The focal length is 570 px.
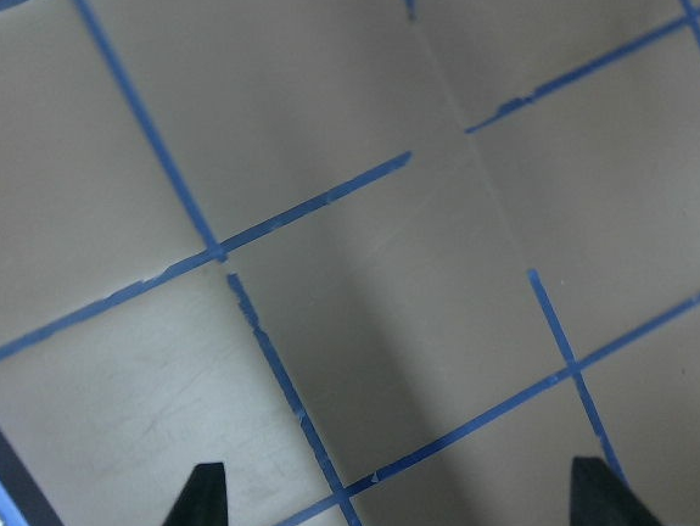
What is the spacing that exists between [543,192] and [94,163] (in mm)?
370

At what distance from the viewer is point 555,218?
1.661 ft

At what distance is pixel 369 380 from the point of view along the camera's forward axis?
49.2 centimetres

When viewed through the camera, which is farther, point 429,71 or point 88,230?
point 429,71

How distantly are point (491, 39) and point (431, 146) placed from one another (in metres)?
0.102

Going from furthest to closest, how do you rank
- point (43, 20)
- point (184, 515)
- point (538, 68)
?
point (538, 68) → point (43, 20) → point (184, 515)

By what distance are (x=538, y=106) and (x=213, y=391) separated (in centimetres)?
36.5

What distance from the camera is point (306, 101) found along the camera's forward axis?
0.454 metres

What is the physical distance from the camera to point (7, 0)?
0.407 meters

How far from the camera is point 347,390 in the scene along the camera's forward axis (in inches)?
19.27

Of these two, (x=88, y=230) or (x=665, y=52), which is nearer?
(x=88, y=230)

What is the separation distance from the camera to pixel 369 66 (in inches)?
18.07

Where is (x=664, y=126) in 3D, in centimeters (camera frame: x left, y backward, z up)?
(-28.6, -51.6, 12.5)

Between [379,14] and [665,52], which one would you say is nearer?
[379,14]

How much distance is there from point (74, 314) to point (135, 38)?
0.704 ft

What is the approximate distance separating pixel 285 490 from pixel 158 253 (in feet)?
0.746

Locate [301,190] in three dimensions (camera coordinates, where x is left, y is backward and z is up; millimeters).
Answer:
(39, -462, 59)

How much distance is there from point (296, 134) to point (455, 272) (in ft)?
0.585

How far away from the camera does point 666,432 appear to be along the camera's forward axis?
55.8 centimetres

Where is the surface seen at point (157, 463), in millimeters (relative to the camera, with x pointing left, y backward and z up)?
(158, -467, -164)

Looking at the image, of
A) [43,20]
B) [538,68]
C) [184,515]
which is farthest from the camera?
[538,68]

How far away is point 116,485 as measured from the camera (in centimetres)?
46.3

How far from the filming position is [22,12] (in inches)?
16.15
